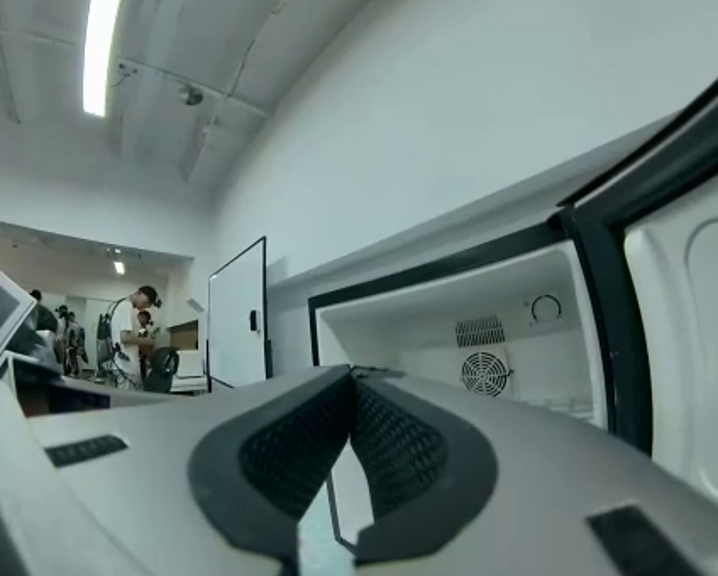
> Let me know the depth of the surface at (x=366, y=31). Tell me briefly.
Roughly 104.4cm.
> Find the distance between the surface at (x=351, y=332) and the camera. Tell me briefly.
Maybe 45.8cm.
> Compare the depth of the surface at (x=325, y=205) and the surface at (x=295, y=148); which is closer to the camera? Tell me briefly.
The surface at (x=325, y=205) is closer.
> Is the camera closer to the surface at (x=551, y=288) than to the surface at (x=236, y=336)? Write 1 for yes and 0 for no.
1
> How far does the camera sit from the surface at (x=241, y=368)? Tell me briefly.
About 144.3cm from the camera.
